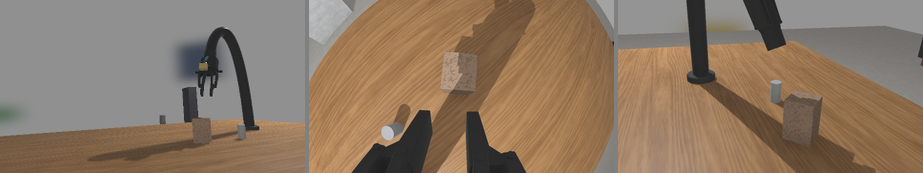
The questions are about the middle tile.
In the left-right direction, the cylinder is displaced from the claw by 12.2 cm left.
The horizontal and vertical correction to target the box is 0.6 cm right and 1.5 cm up.
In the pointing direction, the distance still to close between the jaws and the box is 11.1 cm.
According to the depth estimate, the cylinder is 21.4 cm from the camera.
